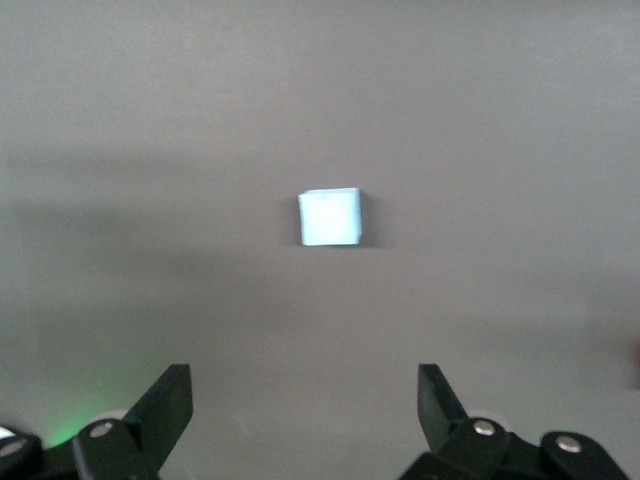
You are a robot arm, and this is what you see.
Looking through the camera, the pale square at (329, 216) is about 18.3 inches away.
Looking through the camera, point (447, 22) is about 16.7 inches away.
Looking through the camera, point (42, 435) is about 25.9 inches away.
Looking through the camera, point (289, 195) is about 19.6 inches away.
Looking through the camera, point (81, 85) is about 19.7 inches away.
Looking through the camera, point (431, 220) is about 18.9 inches away.
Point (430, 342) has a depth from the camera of 20.4 inches.
